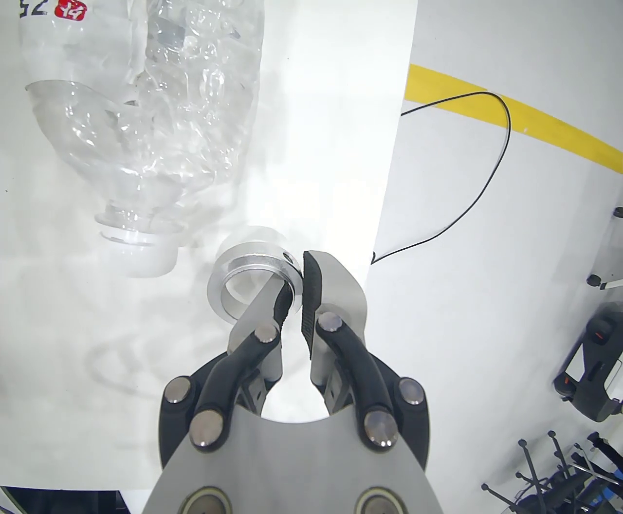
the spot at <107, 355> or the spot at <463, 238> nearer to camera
The spot at <107, 355>
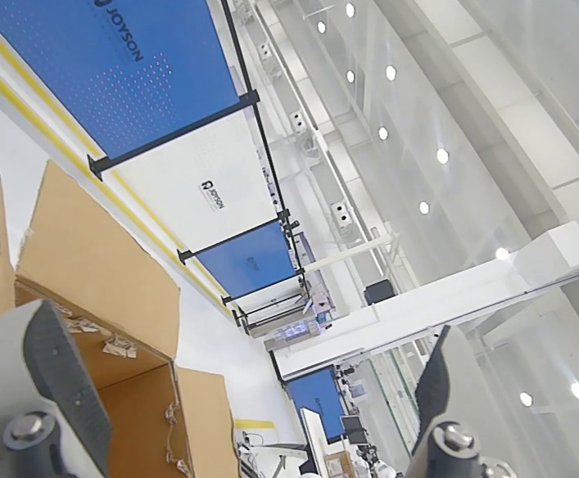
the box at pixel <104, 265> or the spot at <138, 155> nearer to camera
The box at pixel <104, 265>
